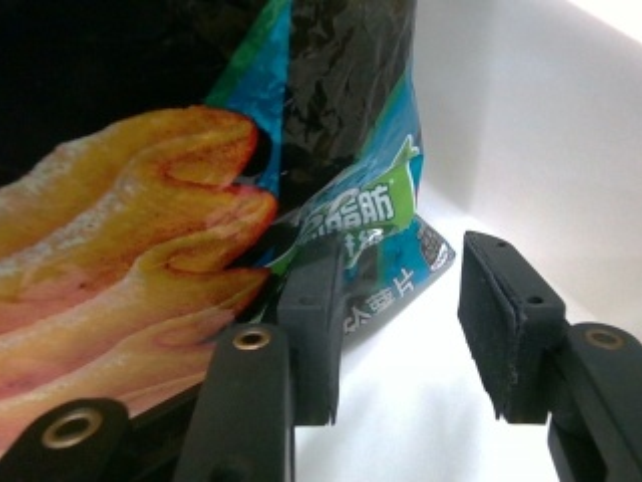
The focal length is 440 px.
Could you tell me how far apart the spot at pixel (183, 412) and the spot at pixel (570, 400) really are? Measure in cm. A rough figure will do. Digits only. 6
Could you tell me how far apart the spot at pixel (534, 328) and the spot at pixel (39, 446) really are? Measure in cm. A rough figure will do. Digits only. 7
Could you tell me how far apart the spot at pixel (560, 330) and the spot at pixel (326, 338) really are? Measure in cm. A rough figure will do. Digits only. 4
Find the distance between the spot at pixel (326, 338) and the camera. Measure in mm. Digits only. 74
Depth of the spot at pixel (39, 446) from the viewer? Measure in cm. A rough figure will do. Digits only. 6
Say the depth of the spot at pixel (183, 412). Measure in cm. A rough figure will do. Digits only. 6
